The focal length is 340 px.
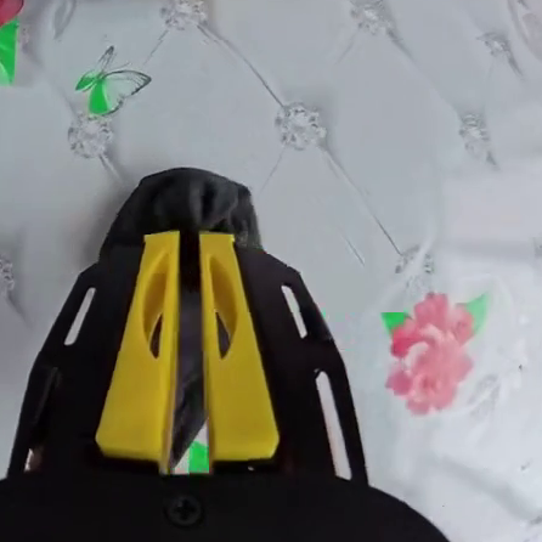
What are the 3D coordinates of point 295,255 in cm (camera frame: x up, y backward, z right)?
(0.8, -18.8, 1.4)

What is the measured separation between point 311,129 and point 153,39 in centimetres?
11.3

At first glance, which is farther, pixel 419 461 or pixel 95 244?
pixel 419 461

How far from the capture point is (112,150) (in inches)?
6.63

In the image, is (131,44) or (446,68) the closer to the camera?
(131,44)

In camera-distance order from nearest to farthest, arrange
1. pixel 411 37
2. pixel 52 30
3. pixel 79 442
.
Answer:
pixel 79 442 → pixel 52 30 → pixel 411 37

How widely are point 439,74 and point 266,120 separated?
13.6 centimetres

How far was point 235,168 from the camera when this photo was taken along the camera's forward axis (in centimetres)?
18.1

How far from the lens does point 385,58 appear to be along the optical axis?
199 millimetres

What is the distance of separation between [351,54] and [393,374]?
19.9cm

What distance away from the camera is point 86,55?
163 mm

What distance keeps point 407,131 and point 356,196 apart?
5.8cm

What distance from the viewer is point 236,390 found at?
7.0 centimetres

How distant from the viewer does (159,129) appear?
17.3 centimetres

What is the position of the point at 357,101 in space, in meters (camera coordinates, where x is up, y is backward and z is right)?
(0.101, -0.195, 0.058)

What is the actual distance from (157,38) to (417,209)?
0.627 feet

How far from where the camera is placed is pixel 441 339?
207 mm

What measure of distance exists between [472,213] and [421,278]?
0.197 feet

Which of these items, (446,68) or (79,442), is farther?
(446,68)

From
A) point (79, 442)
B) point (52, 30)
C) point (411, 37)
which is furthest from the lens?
point (411, 37)

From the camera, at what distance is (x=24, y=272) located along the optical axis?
0.161m

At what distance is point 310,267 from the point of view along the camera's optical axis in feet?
0.623

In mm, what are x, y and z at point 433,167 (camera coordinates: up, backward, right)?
(63, -204, 107)
